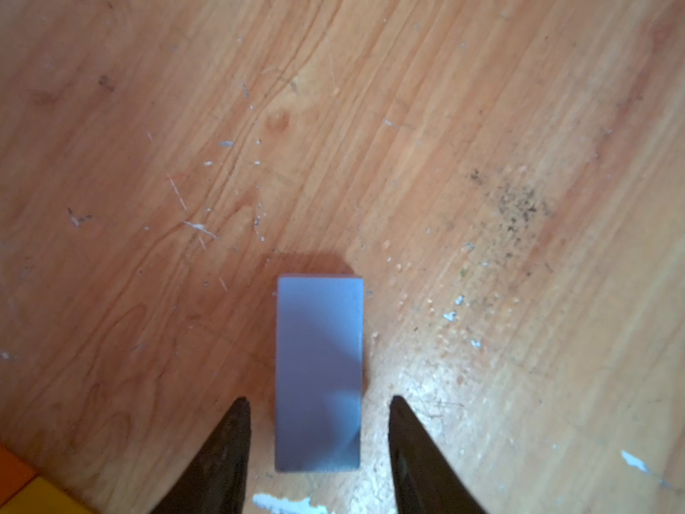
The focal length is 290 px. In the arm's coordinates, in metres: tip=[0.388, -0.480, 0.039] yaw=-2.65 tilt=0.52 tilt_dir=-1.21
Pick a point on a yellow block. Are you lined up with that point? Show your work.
Yellow block: at (39, 498)
Going straight down, the gripper lands at: (320, 411)
Offset right in the picture ≈ -0.092 m
Offset up in the picture ≈ -0.026 m
Picture right, in the arm's axes = (cos(yaw), sin(yaw)) = (cos(-2.65), sin(-2.65)) = (-0.882, -0.472)
Picture up, in the arm's axes = (-sin(yaw), cos(yaw)) = (0.472, -0.882)
Move = offset right · picture right + offset up · picture up = -0.092 · (-0.882, -0.472) + (-0.026) · (0.472, -0.882) = (0.069, 0.066) m
Goal = tip + move = (0.388, -0.480) + (0.069, 0.066) = (0.457, -0.414) m
Length of the move = √(0.069² + 0.066²) = 0.095 m
Lined up (within 0.02 m)? 0.095 ≥ 0.02, so no
